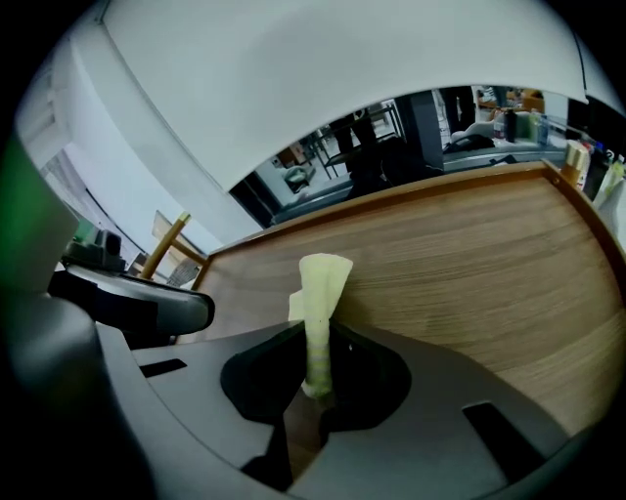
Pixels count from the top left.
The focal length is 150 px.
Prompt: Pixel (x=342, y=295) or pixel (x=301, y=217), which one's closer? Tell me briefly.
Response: Looking at pixel (x=301, y=217) and pixel (x=342, y=295), what sits nearer the lens is pixel (x=342, y=295).

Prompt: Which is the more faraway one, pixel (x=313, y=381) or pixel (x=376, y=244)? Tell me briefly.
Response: Ranking pixel (x=313, y=381) and pixel (x=376, y=244) by depth, the farther comes out as pixel (x=376, y=244).

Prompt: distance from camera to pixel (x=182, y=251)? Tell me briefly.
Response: Seen from the camera, pixel (x=182, y=251) lies at a depth of 29.7 cm.

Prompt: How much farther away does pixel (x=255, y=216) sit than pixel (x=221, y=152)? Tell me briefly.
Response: In this image, pixel (x=255, y=216) is behind pixel (x=221, y=152) by roughly 34.4 cm.

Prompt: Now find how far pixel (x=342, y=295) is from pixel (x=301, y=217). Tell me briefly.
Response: The real-world distance between pixel (x=301, y=217) and pixel (x=342, y=295) is approximately 11.9 cm.

